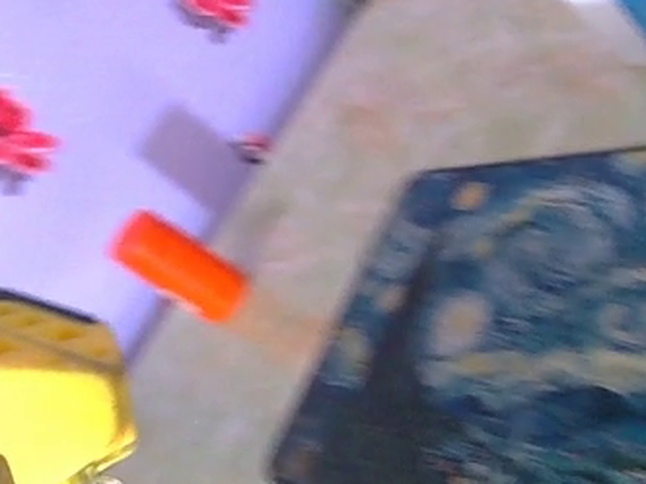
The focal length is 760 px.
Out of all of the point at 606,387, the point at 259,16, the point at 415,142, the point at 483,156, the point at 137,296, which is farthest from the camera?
the point at 259,16

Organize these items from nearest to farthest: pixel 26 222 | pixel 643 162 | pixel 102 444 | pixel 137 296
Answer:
pixel 102 444 → pixel 643 162 → pixel 26 222 → pixel 137 296

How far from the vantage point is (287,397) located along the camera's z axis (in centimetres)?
54.3

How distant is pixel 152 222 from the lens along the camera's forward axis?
64.0 centimetres

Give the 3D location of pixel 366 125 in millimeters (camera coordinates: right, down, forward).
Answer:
(41, -108, 690)

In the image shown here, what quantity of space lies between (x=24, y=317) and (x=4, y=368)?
1.39 inches

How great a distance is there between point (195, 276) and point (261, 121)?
0.997 feet

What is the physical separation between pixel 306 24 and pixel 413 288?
63.2cm

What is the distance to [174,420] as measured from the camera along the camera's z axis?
64.2cm

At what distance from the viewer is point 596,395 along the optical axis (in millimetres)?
256

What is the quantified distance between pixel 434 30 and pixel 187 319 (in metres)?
0.359

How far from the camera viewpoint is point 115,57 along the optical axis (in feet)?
2.643

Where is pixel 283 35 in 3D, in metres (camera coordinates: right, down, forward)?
(-0.048, -0.250, 0.906)

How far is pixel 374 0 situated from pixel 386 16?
6.6 centimetres

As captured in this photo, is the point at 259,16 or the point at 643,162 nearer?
the point at 643,162

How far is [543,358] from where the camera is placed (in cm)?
28.2

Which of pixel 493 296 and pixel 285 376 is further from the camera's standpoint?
pixel 285 376

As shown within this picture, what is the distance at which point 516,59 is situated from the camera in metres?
0.569

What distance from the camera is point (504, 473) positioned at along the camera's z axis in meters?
0.268

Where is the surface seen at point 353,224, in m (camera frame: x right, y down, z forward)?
(0.025, -0.015, 0.611)

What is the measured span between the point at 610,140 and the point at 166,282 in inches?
14.81

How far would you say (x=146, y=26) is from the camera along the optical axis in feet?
2.692
